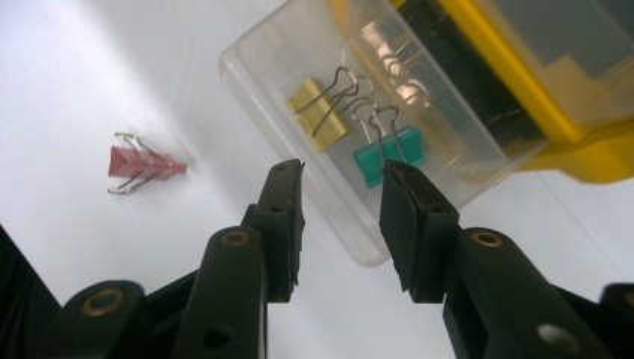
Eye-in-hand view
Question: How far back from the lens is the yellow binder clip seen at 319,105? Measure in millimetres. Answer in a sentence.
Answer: It's roughly 202 millimeters from the lens.

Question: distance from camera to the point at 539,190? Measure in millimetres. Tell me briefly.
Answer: 240 millimeters, roughly.

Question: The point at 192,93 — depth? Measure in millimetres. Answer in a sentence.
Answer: It's about 248 millimeters away.

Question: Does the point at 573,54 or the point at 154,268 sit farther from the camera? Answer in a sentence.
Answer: That would be the point at 154,268.

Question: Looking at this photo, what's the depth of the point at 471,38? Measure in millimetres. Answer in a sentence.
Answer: The point at 471,38 sits about 134 millimeters away.

